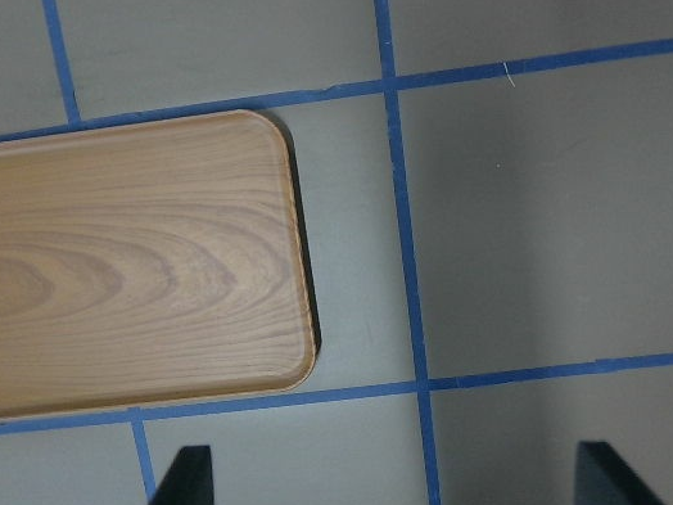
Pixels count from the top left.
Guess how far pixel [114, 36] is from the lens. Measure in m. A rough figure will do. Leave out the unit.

0.44

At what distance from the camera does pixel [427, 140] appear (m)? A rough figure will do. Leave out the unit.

0.44

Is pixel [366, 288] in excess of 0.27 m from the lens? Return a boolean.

True

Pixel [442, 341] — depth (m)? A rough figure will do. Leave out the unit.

0.48

